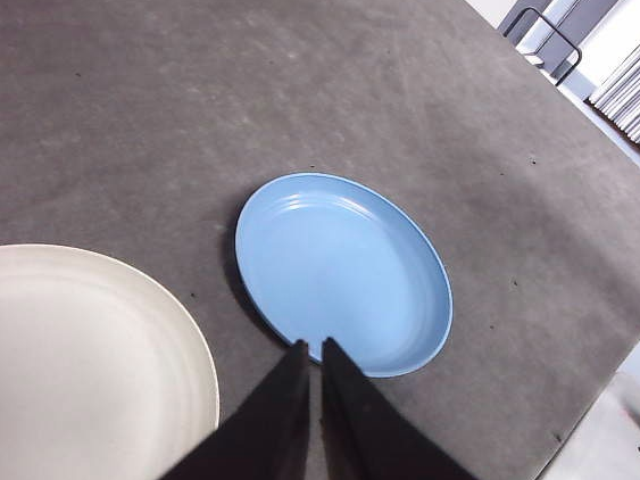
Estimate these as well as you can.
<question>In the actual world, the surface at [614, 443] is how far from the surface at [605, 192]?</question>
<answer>~17.0 inches.</answer>
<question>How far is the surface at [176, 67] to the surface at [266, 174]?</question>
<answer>~6.1 inches.</answer>
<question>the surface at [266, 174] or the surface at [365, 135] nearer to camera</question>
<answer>The surface at [266, 174].</answer>
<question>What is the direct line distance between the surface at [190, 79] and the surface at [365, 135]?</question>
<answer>~8.1 inches.</answer>
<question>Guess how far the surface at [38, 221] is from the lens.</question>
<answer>~14.4 inches.</answer>
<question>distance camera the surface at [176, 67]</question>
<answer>~20.8 inches.</answer>
